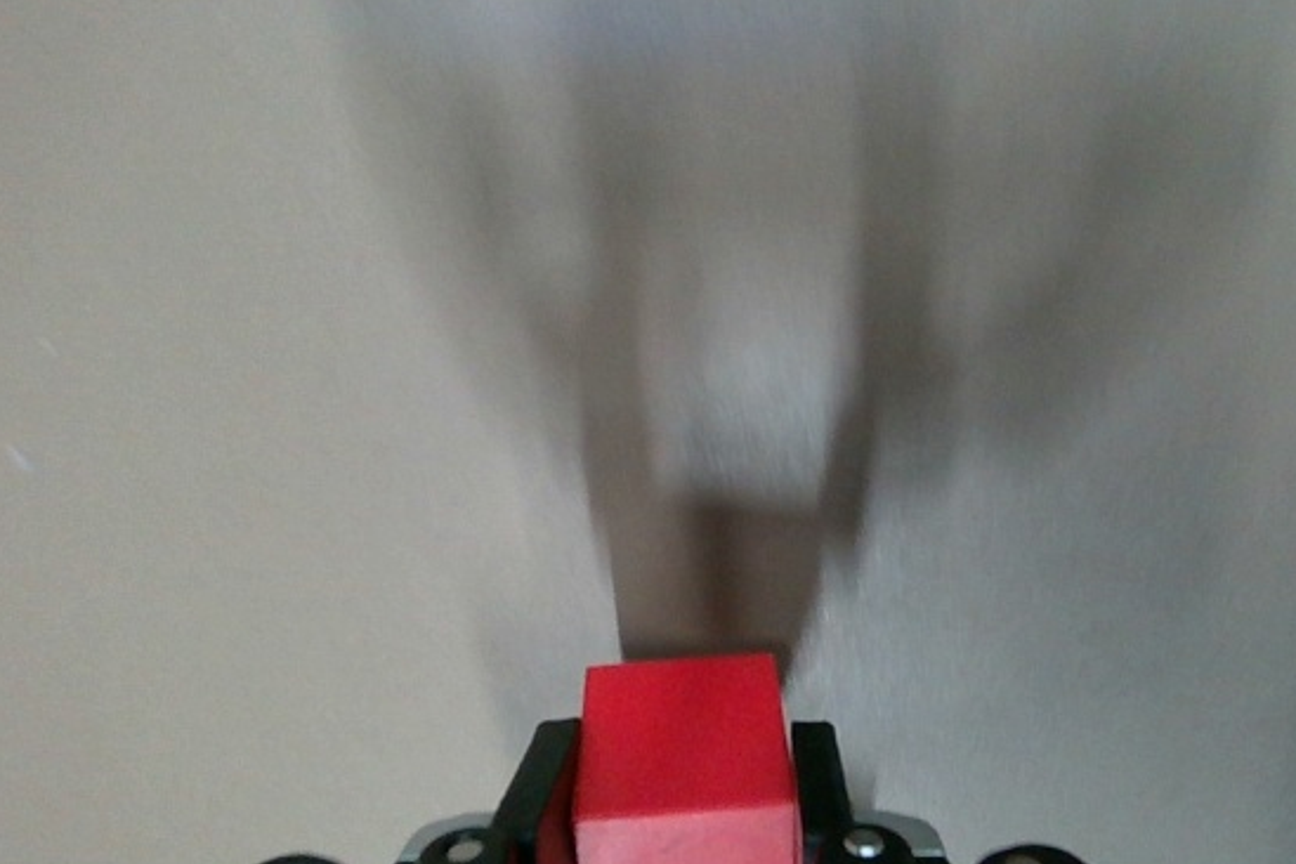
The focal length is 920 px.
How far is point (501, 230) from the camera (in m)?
0.15
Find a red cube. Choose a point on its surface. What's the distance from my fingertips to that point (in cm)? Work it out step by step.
Where the fingertips would meet: pixel (687, 768), depth ≈ 16.4 cm
Red cube: pixel (685, 803), depth ≈ 13.5 cm
Ahead = object depth - fingertip depth = 13.5 - 16.4 = -2.9 cm
Right of the fingertips ≈ 0.2 cm
Down from the fingertips ≈ -0.5 cm
Total distance = √(ahead² + right² + down²) = √((-2.9)² + 0.2² + (-0.5)²) = 2.9 cm
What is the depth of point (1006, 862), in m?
0.11
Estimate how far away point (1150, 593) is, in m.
0.17
